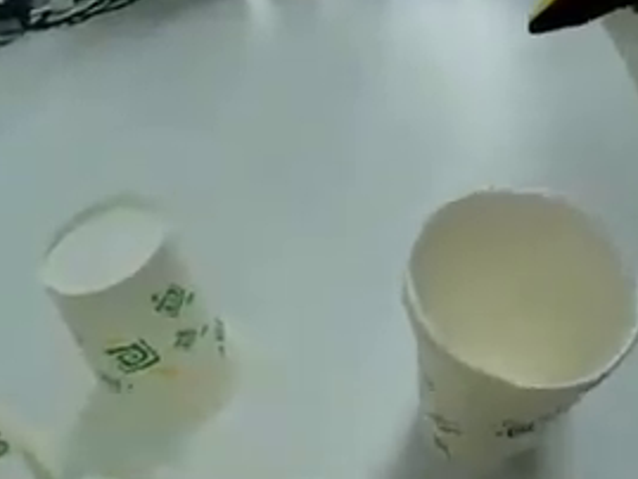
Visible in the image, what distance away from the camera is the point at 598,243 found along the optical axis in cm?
14.5

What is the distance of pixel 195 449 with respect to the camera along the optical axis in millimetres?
200

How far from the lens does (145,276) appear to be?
0.167 metres

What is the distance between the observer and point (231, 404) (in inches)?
8.47

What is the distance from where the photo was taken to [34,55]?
0.702m

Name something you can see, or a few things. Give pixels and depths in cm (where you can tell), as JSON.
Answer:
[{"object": "open cup", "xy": [520, 316]}, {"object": "white table", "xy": [354, 110], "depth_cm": 38.4}]

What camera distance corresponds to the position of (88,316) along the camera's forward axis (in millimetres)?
163

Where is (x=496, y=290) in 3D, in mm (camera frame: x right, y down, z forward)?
(60, 16, 159)

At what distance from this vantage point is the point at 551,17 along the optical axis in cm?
23.1

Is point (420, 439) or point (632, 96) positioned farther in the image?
point (632, 96)

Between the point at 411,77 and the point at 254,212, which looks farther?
the point at 411,77

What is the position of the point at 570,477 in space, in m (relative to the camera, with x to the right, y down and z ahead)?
(0.108, 0.093, 0.171)

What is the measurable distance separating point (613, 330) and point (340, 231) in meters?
0.179

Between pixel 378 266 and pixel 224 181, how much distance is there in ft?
0.431

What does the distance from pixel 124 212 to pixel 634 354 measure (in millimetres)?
243

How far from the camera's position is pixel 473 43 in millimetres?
456

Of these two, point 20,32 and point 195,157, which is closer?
point 195,157

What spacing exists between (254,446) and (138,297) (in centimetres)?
8.4
